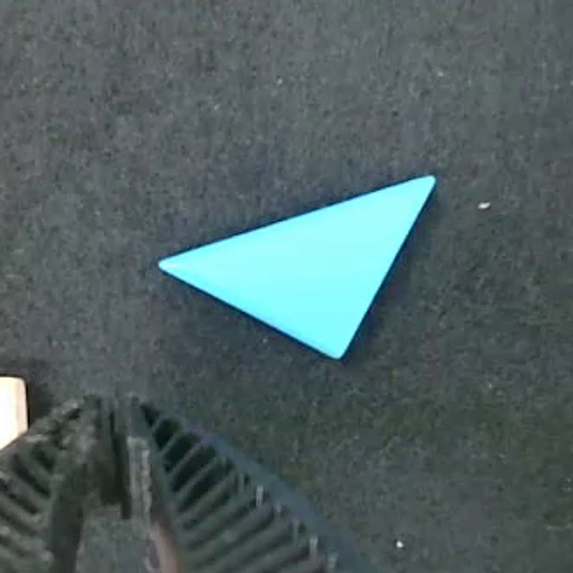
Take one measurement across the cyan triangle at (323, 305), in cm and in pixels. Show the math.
True size ~ 2.5 cm
Edge pixels: (295, 217), (340, 357)
Size in pixels = sqrt((340 - 295)**2 + (357 - 217)**2) = 147 px
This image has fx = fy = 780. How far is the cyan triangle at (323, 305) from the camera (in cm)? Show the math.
Depth = focal length * true size / size in pixels = 780 * 2.5 / 147 = 13.3 cm
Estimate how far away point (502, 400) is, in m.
0.141
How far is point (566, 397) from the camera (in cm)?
14.1
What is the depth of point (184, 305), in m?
0.140
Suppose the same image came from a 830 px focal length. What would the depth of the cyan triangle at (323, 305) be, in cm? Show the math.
Depth = focal length * true size / size in pixels = 830 * 2.5 / 147 = 14.1 cm
